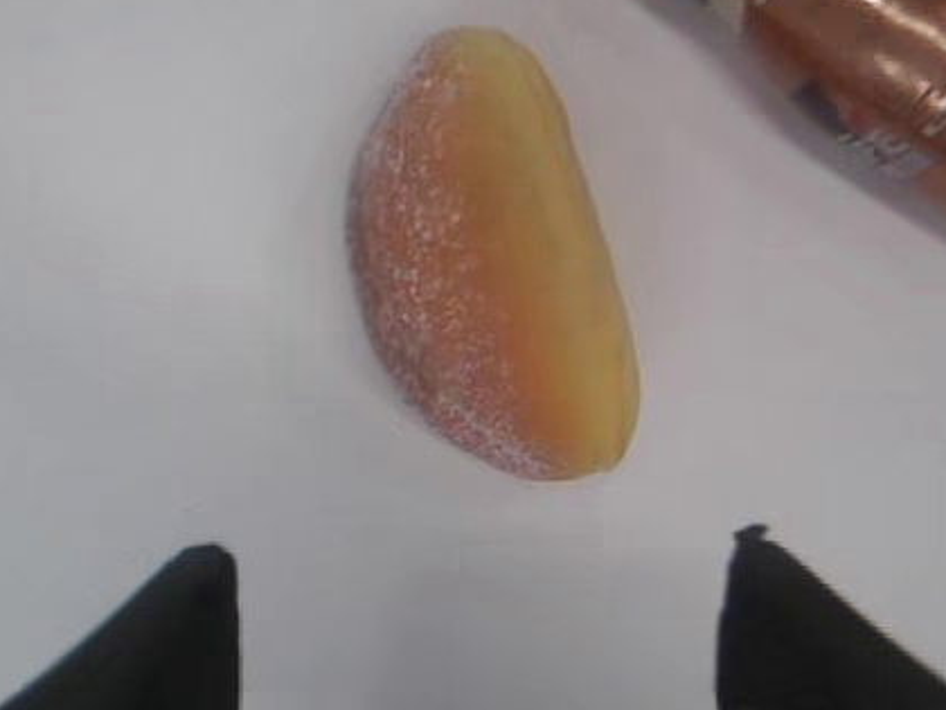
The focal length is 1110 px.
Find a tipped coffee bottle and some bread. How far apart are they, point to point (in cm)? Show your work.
Tipped coffee bottle: pixel (911, 34), depth ≈ 27.3 cm
Bread: pixel (494, 253), depth ≈ 25.0 cm
Gap in the image plane ≈ 11.6 cm
Depth gap = 27.3 - 25.0 = 2.3 cm
Distance = sqrt(gap in the image plane^2 + depth gap^2) = sqrt(11.6^2 + 2.3^2) = 11.8 cm
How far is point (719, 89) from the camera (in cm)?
32.1
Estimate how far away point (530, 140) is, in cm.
25.9
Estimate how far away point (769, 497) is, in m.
0.32
